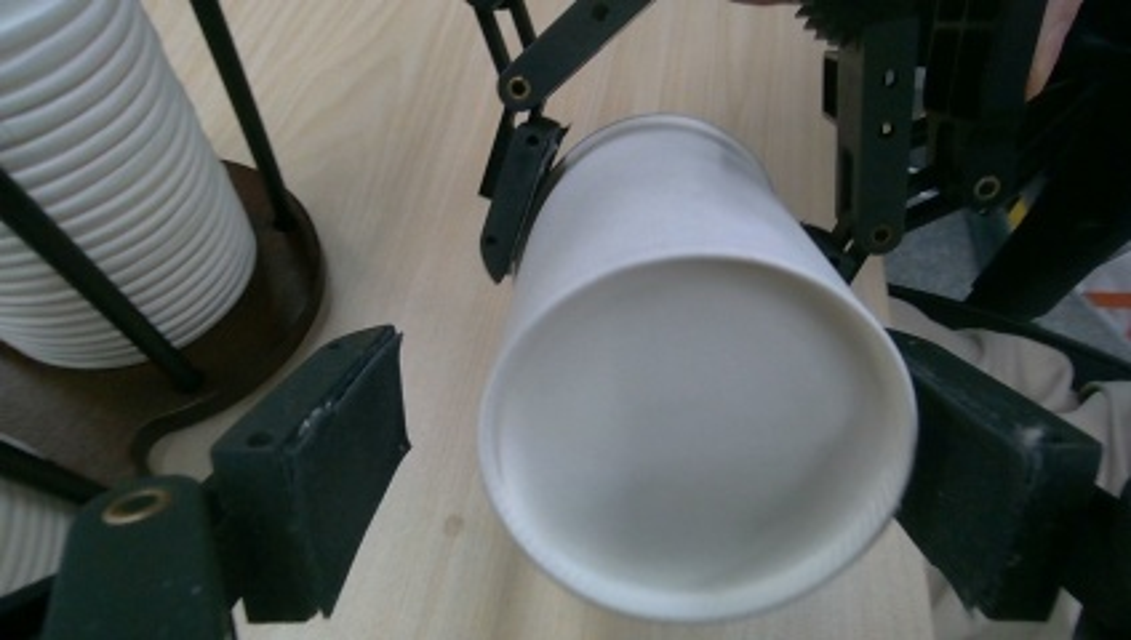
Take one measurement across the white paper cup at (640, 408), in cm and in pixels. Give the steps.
Actual size ≈ 5.1 cm
Edge pixels: (500, 514), (829, 267)
Size in the image = √((829 − 500)² + (514 − 267)²) = 411 px
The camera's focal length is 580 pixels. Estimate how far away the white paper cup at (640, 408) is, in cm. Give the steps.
Distance = focal length × actual size ÷ size in the image = 580 × 5.1 ÷ 411 = 7.2 cm
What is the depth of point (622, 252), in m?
0.067
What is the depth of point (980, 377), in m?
0.070
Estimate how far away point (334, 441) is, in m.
0.070
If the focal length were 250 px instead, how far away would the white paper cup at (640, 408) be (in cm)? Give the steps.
Distance = focal length × actual size ÷ size in the image = 250 × 5.1 ÷ 411 = 3.1 cm
